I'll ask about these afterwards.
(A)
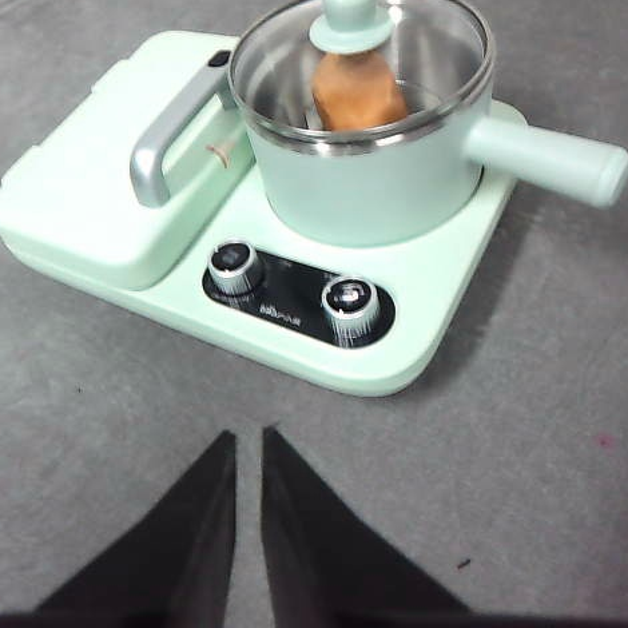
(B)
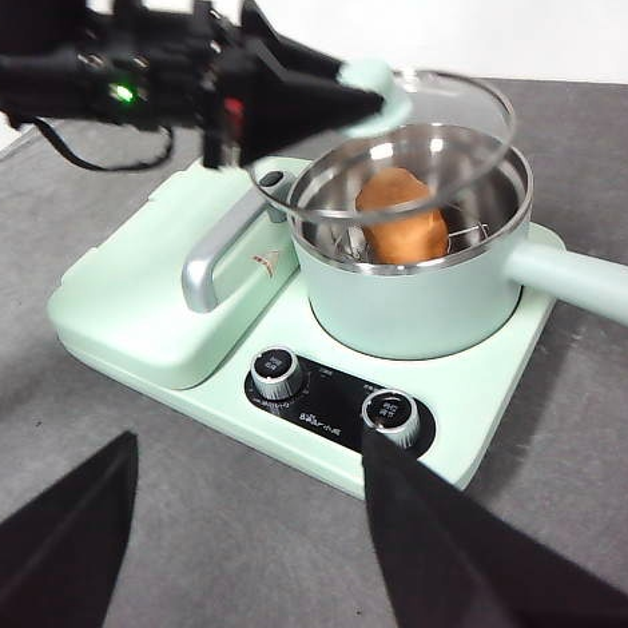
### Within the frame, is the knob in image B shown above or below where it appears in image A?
Below.

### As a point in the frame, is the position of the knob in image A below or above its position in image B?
Above.

